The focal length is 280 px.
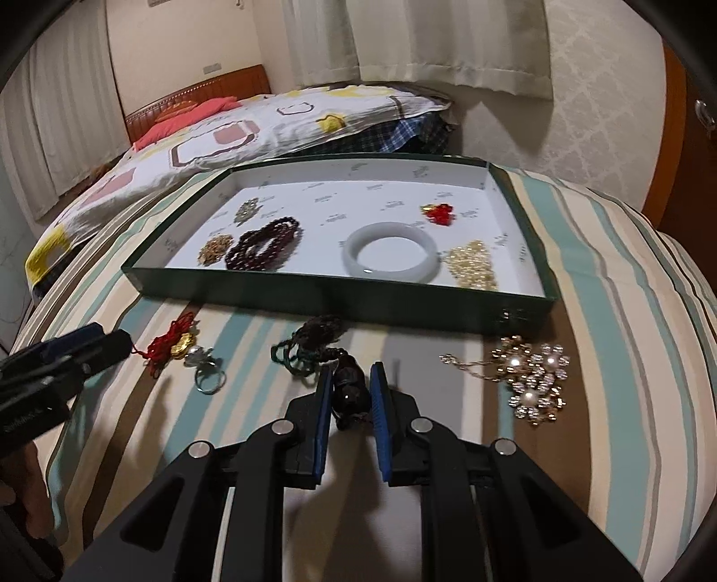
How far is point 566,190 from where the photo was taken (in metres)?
0.262

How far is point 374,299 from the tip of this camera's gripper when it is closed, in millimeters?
44

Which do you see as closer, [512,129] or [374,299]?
[374,299]

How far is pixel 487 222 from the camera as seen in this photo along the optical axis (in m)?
0.223

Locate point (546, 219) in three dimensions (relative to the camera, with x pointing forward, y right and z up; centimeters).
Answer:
(22.1, 20.4, 9.1)

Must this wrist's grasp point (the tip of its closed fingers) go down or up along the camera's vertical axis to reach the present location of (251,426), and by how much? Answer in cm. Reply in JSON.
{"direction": "down", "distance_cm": 2.5}

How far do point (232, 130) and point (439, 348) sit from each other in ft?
2.686

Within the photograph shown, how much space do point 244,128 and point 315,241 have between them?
68.2cm

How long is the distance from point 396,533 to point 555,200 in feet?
1.175

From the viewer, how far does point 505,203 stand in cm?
20.2

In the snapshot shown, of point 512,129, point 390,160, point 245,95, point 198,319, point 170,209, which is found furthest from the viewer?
point 245,95

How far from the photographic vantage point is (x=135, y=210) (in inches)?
16.47

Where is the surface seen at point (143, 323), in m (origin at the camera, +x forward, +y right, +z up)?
(0.184, -0.174, -0.014)

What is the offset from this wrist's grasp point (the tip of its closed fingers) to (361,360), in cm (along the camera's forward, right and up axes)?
(1.8, 0.5, 0.8)

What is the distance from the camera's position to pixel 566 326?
0.453 ft

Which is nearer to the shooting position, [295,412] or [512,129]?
[295,412]

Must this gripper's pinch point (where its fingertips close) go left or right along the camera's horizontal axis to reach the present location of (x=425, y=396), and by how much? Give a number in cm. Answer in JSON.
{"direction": "right", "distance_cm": 3.7}

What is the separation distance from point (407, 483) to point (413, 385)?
73 mm

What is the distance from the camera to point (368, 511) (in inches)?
3.70

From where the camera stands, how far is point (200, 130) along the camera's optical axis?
75.2cm

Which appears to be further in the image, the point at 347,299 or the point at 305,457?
the point at 347,299

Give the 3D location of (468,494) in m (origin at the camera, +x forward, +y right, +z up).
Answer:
(0.048, 0.027, -0.043)

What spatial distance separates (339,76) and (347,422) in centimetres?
144.6

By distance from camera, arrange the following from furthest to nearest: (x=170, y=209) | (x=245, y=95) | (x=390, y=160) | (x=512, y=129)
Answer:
(x=245, y=95) > (x=512, y=129) > (x=170, y=209) > (x=390, y=160)

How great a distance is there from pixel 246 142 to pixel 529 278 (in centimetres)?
72.7

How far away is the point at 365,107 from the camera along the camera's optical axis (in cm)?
67.2

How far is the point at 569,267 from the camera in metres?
0.173
